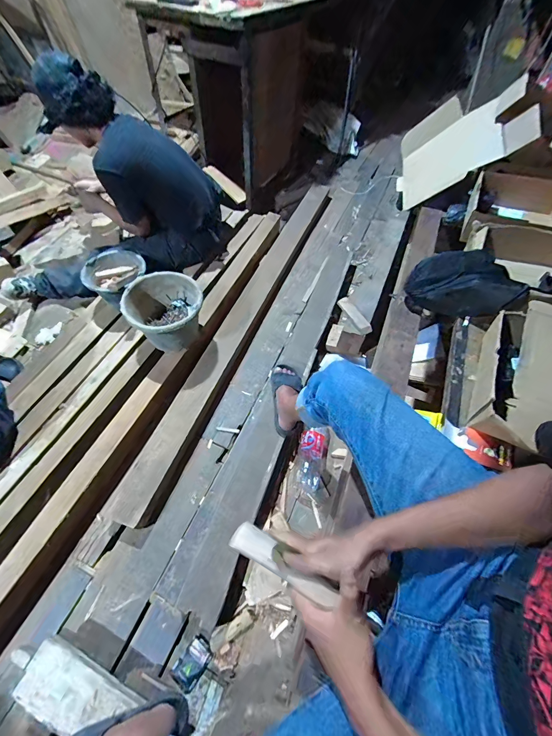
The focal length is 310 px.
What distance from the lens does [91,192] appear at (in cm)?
137.3

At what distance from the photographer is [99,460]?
1130mm

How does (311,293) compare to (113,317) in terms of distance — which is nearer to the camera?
(113,317)

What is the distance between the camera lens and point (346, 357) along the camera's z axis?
1.36 metres

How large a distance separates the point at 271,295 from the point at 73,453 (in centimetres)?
102.5

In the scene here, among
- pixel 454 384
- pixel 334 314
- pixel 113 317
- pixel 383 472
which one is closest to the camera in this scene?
pixel 383 472

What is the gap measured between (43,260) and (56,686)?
1.74 m

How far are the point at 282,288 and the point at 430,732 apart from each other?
143.4 centimetres

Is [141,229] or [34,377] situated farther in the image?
[141,229]

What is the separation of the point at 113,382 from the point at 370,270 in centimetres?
125.7

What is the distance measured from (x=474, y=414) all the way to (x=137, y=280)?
1.13m

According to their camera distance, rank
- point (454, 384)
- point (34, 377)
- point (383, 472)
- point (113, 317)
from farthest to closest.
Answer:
point (113, 317), point (34, 377), point (454, 384), point (383, 472)

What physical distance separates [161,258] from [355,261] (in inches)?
38.77

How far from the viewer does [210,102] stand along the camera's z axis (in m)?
1.59

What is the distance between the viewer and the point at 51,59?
1000mm

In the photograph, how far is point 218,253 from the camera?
149.2 cm

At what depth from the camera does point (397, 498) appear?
501 mm

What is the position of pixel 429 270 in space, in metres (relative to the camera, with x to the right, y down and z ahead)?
(0.410, -0.260, 0.837)

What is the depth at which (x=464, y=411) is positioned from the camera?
78.9 cm

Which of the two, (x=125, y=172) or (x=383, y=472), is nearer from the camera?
(x=383, y=472)

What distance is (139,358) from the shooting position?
4.048 ft

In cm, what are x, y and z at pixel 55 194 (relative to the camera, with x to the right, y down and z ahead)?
(-131.1, -103.5, 186.7)

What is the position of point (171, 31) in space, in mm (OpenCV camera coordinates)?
(-466, -1507, 1404)
